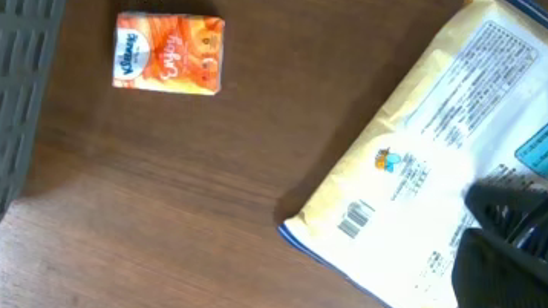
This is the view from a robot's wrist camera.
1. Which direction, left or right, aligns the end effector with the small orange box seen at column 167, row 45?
Going by the photo, left.
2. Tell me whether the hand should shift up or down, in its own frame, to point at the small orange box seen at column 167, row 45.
Shift down.
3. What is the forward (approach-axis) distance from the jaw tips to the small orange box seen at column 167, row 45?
Around 9.8 in to go.
